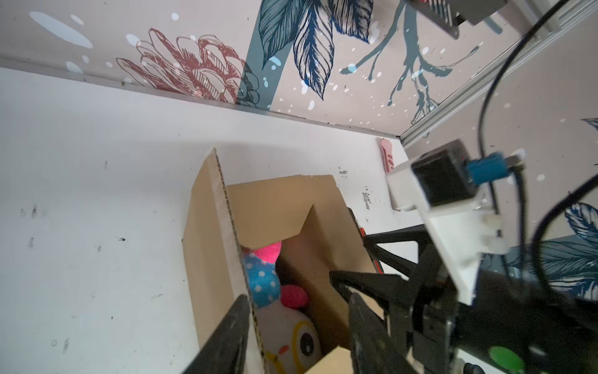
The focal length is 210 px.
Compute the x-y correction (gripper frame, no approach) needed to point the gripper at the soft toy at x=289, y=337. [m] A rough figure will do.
0.01 meters left and 0.16 meters down
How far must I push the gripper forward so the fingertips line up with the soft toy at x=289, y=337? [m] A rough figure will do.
0.08 meters
